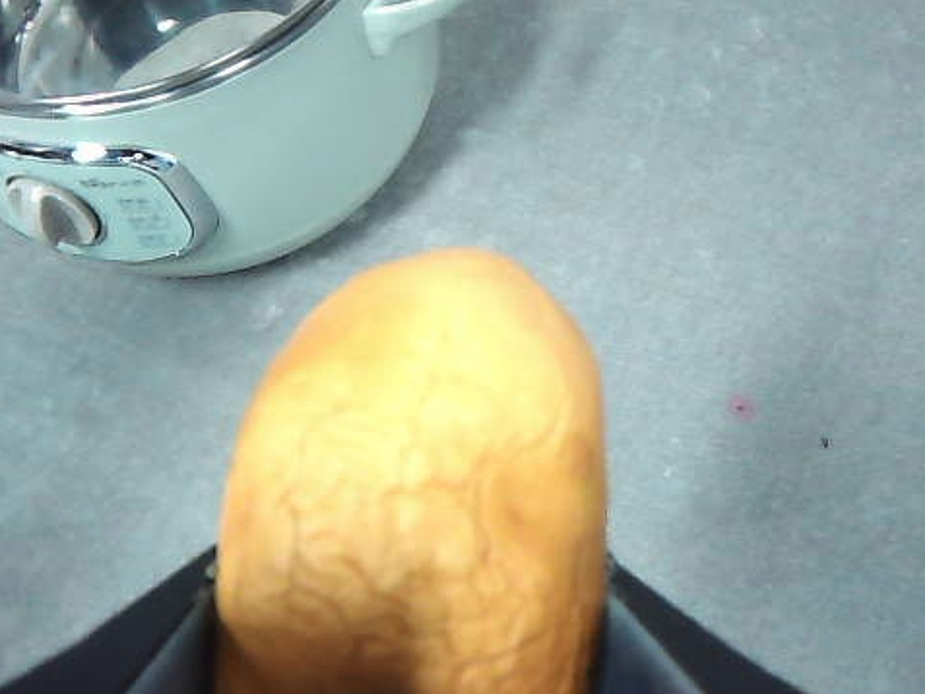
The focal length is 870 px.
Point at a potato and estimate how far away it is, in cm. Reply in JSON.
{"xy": [410, 559], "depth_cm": 9.2}
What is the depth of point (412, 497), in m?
0.093
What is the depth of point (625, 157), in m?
0.449
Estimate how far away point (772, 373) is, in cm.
39.6
